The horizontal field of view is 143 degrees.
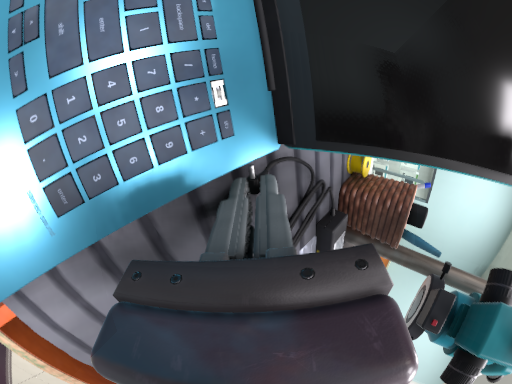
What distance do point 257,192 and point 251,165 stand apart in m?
0.020

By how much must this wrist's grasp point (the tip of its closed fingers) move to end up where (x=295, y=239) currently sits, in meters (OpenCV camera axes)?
(0.046, 0.055, 0.079)

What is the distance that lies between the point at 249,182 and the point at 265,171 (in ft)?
0.080

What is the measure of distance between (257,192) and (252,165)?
0.020 metres

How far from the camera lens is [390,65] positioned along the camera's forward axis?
2.87 inches

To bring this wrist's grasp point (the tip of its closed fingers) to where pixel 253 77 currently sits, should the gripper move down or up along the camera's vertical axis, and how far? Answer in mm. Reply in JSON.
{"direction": "up", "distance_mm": 67}

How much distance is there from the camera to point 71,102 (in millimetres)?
51

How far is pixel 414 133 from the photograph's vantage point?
0.271 ft

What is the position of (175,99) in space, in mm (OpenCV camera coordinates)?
(-37, -42, 82)

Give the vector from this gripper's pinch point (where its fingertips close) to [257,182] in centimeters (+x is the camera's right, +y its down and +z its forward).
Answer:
(0.1, -0.7, -1.1)

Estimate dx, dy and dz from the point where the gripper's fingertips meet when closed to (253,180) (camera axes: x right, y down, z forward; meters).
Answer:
(-0.002, -0.009, -0.013)

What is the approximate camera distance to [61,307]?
7.5 centimetres

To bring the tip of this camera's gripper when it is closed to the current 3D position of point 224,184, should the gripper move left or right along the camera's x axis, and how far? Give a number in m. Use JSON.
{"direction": "left", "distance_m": 0.023}

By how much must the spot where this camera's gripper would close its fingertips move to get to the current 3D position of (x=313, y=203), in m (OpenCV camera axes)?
(0.071, 0.013, 0.093)

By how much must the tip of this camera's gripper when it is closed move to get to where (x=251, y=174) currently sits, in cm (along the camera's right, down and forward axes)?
(-0.3, -1.3, -1.3)

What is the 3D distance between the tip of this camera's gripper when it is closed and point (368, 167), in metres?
0.226

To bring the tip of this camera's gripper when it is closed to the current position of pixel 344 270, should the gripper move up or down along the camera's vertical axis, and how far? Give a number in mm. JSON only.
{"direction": "down", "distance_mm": 23}

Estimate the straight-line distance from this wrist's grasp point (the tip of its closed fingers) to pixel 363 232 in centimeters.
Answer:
22.5

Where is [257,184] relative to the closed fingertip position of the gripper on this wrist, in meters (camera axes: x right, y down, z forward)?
(0.001, -0.006, -0.011)

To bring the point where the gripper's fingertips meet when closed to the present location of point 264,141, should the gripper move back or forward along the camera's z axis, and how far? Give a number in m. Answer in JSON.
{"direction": "back", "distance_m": 0.027}
